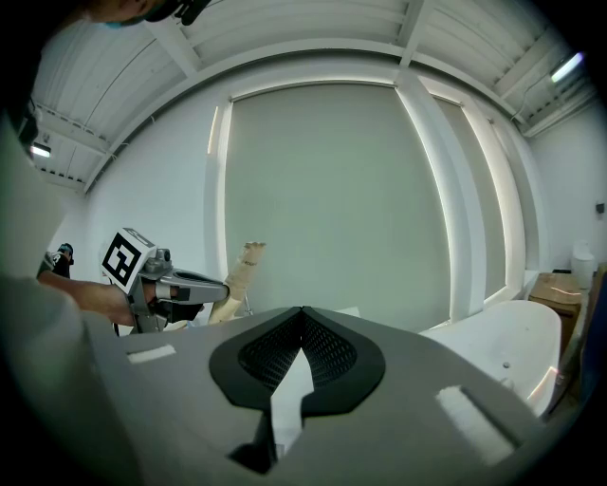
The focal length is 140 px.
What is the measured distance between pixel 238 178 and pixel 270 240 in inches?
19.12

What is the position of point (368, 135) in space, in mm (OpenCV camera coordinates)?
(456, -742, 846)

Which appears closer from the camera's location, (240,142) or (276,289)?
(276,289)

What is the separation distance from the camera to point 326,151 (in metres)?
0.855

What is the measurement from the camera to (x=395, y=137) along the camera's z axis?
2.738 ft

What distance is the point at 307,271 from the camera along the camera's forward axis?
2.676ft

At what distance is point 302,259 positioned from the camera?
2.696 feet

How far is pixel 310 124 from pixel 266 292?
1181 millimetres

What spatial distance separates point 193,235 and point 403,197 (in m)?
1.308

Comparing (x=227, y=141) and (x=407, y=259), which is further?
(x=227, y=141)

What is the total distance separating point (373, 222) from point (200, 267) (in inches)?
40.61

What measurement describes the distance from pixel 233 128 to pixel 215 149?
0.276 m

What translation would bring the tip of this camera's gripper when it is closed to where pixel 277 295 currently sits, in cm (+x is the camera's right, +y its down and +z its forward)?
(-15.5, 28.5, 71.0)

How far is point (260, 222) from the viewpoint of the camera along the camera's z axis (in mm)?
852

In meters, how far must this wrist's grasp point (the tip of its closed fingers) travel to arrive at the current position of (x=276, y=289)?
0.770

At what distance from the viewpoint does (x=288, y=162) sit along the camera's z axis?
865 mm

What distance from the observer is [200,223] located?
0.711m

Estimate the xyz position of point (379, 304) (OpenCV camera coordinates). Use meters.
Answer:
(0.461, 0.399, 0.778)

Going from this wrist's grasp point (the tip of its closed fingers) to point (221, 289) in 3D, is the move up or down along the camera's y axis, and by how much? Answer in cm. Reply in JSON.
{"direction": "down", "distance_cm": 2.6}

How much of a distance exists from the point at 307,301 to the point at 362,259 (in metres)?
0.404

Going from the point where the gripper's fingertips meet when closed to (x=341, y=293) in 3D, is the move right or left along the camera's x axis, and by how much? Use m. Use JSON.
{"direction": "right", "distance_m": 0.225}

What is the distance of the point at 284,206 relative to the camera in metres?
0.848

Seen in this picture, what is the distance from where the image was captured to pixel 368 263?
79.8 centimetres

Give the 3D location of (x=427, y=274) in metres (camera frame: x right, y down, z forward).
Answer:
(0.814, 0.237, 0.769)
